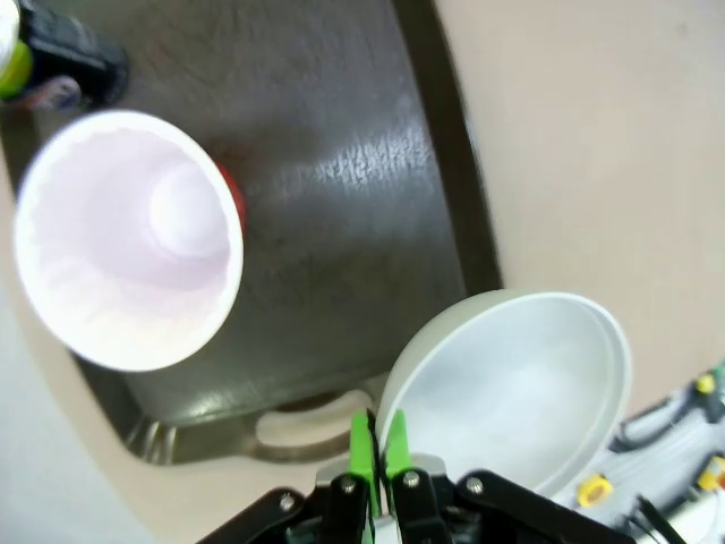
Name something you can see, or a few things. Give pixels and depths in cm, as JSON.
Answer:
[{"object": "Pepsi can", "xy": [56, 51], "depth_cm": 12.5}, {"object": "bowl", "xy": [521, 379], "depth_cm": 15.5}, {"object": "tray", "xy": [339, 169], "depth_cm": 23.8}, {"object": "red cup", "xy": [125, 238], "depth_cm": 20.3}]

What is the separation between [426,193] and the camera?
249 millimetres

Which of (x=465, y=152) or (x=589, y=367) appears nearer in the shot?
(x=589, y=367)

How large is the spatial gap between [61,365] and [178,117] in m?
0.20

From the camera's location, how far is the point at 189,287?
214 mm

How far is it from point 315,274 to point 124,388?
0.541ft

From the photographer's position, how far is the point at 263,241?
24.5cm

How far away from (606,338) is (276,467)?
0.840 ft

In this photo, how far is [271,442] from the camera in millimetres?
266

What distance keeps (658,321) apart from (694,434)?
550 mm

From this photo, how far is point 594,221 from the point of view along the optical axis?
27.0cm

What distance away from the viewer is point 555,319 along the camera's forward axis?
14.1 cm

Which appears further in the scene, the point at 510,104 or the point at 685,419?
the point at 685,419

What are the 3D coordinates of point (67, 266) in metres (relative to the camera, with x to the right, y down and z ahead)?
(-0.131, -0.005, 0.150)

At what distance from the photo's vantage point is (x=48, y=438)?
266 mm

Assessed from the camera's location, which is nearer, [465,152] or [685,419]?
[465,152]

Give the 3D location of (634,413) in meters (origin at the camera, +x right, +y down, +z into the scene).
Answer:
(0.273, 0.135, 0.332)

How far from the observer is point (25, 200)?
11.9 cm
